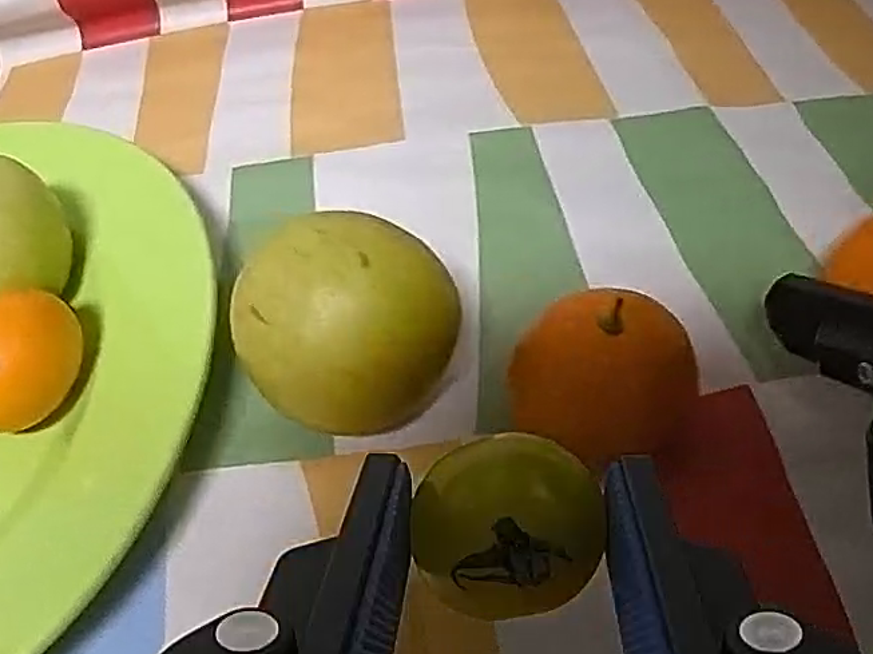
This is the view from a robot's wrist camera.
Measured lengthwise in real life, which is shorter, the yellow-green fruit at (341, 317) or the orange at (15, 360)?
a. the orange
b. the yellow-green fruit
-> a
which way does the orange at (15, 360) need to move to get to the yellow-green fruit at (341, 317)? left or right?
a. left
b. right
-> b
